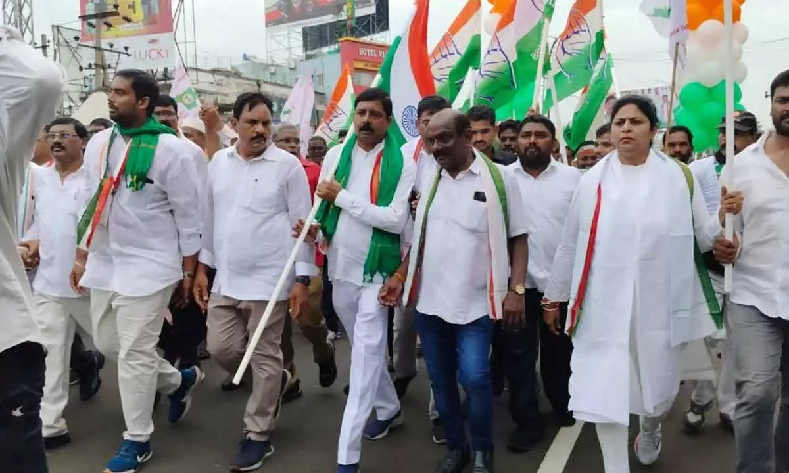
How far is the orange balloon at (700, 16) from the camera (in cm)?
533.2
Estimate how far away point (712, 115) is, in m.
6.00
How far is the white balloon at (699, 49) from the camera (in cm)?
546.5
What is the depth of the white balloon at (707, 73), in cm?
566.0
